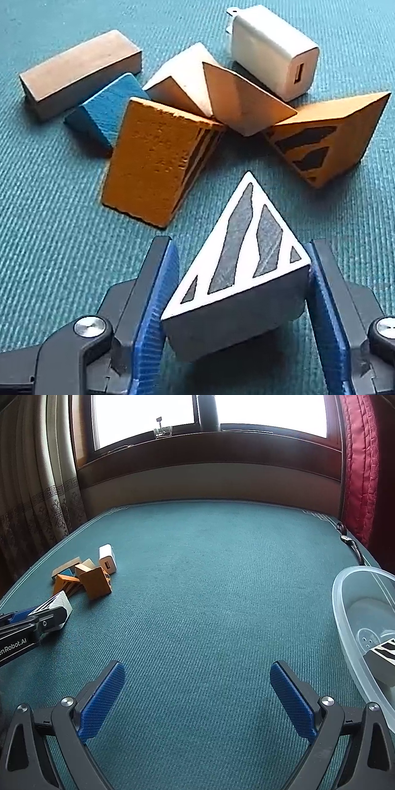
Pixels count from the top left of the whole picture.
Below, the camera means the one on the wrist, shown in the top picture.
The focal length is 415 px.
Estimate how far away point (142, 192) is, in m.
0.151
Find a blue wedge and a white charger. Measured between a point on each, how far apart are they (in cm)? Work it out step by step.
Blue wedge: pixel (106, 115), depth ≈ 17.0 cm
White charger: pixel (274, 51), depth ≈ 18.8 cm
Offset in the image plane ≈ 7.9 cm
Depth offset = 18.8 - 17.0 = 1.8 cm
Total distance = √(offset in the image plane² + depth offset²) = √(7.9² + 1.8²) = 8.1 cm
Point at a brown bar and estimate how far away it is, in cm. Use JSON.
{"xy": [78, 82], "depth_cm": 18.4}
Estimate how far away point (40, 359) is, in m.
0.065
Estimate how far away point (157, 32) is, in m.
0.239
